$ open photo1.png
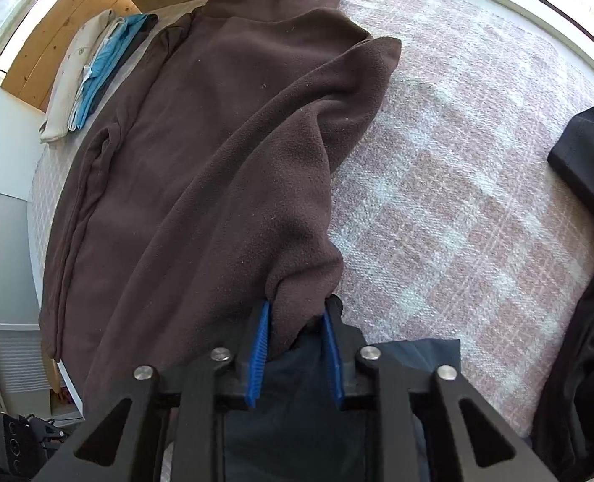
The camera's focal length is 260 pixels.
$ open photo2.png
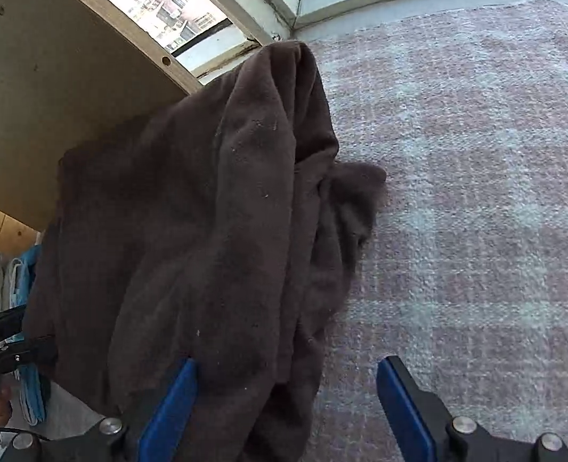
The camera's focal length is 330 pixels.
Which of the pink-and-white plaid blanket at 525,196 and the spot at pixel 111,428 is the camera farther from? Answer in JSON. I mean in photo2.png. {"answer": "pink-and-white plaid blanket at 525,196"}
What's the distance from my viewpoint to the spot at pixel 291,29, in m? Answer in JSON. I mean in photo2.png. {"answer_m": 0.246}
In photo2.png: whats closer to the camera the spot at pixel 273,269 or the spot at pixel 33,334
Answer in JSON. {"answer": "spot at pixel 273,269"}
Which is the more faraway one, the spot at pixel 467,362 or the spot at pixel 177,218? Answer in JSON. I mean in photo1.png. {"answer": "spot at pixel 177,218"}
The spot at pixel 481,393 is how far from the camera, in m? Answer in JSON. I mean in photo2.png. {"answer_m": 0.094}
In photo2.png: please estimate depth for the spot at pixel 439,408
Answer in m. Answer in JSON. {"answer_m": 0.073}
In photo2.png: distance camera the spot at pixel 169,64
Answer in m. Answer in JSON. {"answer_m": 0.198}
